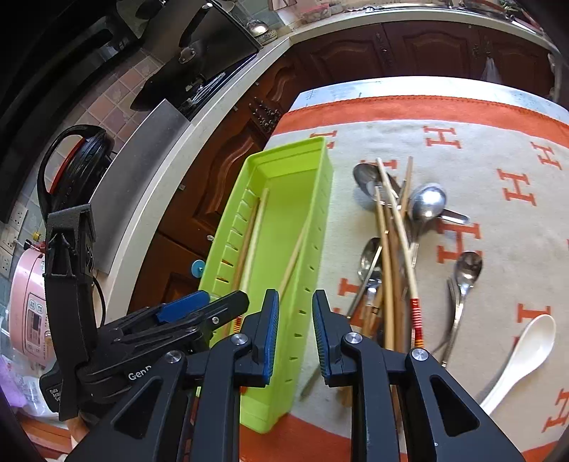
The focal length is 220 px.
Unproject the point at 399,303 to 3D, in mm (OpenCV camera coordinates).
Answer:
(82, 46, 152)

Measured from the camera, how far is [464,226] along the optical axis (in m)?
0.16

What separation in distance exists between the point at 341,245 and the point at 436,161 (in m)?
0.15

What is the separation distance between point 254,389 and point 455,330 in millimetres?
195

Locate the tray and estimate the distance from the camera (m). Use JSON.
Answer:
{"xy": [320, 199], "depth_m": 0.211}

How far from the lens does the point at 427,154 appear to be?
0.684 ft

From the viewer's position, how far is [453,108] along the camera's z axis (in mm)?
213

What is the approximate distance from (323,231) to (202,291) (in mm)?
141

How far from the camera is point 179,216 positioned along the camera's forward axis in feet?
1.20

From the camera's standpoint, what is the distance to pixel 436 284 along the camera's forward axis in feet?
0.51

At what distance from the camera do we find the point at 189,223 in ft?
1.27

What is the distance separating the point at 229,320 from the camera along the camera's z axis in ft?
0.49

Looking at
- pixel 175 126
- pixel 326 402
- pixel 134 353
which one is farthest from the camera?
pixel 175 126

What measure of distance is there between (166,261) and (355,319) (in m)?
0.34

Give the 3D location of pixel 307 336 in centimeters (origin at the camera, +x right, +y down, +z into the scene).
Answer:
(1.2, 8.5, 18.8)

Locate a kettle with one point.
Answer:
[78,160]

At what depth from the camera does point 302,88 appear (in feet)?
2.20

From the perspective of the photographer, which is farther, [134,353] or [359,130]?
[359,130]

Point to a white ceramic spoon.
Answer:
(523, 355)

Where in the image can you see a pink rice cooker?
(28, 320)

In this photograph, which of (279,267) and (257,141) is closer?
(279,267)
